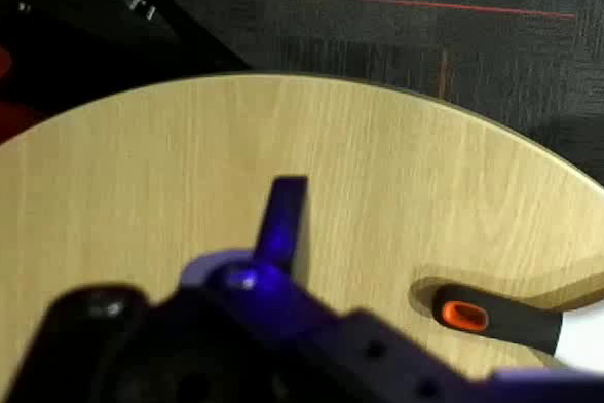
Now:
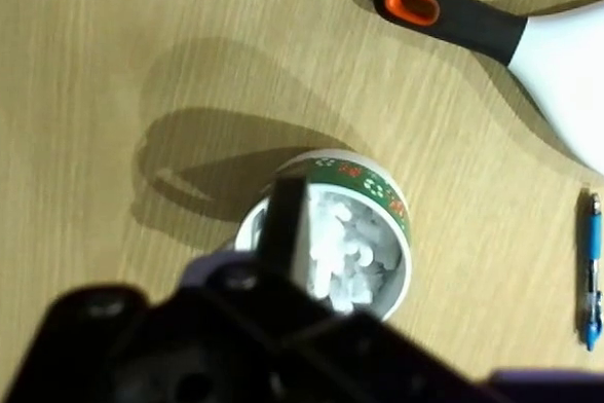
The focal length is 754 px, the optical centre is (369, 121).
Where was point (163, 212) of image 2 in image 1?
out of view
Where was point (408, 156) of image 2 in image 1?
out of view
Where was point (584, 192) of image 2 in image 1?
out of view
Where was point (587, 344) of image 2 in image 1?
out of view
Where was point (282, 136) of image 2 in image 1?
out of view
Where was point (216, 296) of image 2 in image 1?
on the gripper
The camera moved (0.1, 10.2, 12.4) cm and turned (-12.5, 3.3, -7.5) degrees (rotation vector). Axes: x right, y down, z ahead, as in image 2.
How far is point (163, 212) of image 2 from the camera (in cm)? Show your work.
Same point in image 1: out of view, so can't triangulate
Depth by eye ≈ 59.7 cm
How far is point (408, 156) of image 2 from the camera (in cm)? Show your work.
Same point in image 1: out of view, so can't triangulate
Depth by eye ≈ 56.1 cm
